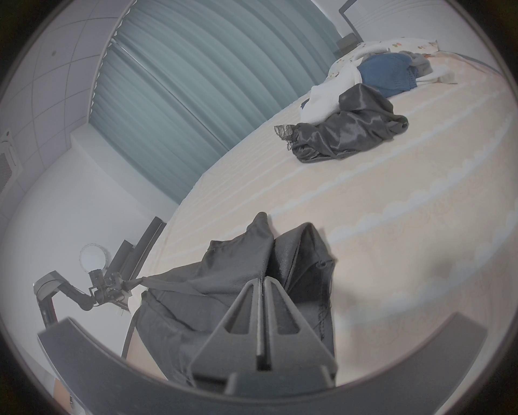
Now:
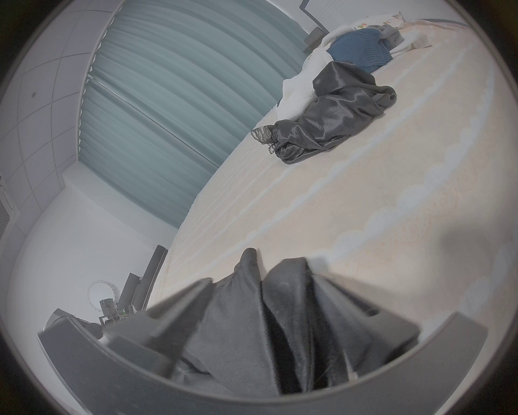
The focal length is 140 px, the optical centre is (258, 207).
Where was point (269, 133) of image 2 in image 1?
[290, 132]
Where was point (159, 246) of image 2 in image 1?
[156, 218]
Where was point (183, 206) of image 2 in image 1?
[186, 183]
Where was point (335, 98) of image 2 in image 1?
[355, 117]
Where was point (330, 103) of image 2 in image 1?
[349, 119]
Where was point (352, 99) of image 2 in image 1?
[369, 122]
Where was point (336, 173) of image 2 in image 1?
[342, 180]
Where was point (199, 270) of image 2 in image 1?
[204, 243]
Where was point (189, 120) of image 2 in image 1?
[207, 98]
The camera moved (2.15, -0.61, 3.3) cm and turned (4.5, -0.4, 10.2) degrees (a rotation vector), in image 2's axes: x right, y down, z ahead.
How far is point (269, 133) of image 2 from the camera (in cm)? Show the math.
In image 1: (290, 132)
Lens distortion: too large to triangulate
Depth ≈ 23.9 cm
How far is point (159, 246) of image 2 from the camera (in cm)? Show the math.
In image 1: (156, 218)
Lens distortion: too large to triangulate
Depth ≈ 202.5 cm
